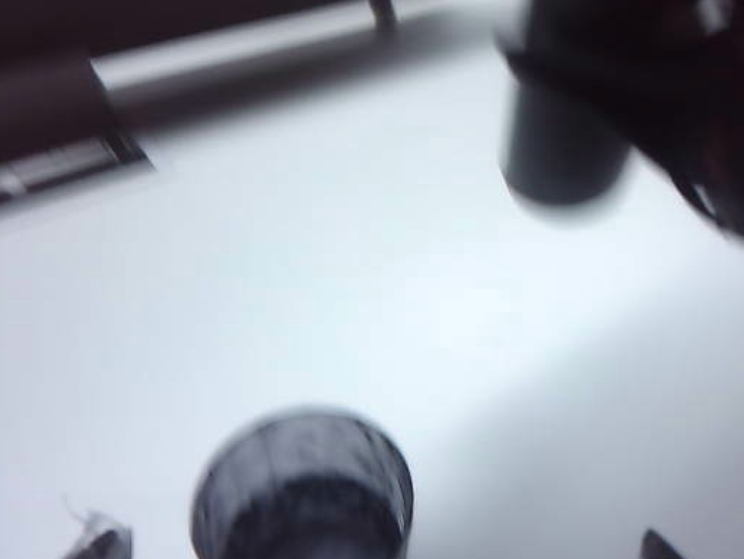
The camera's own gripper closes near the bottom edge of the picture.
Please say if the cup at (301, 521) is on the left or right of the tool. left
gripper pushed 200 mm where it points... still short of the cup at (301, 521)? no
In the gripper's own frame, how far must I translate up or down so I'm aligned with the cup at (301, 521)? down: 159 mm
